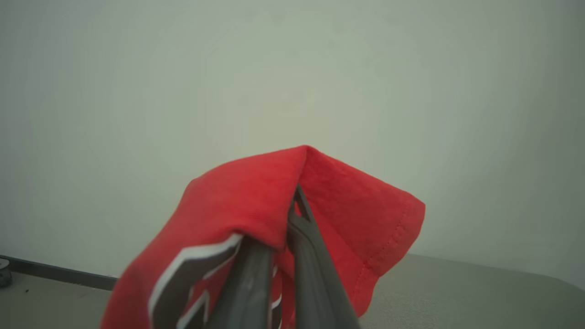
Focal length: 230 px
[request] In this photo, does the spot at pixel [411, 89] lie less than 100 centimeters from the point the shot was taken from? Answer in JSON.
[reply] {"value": true}
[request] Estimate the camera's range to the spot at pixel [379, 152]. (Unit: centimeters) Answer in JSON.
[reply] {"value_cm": 59.9}
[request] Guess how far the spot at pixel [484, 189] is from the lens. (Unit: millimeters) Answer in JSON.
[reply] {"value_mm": 640}
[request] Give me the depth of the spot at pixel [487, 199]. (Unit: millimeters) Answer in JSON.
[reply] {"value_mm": 651}
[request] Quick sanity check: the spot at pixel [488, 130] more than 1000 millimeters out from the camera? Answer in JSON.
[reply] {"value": false}
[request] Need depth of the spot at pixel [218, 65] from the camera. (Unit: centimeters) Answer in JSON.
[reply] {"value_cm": 52.4}
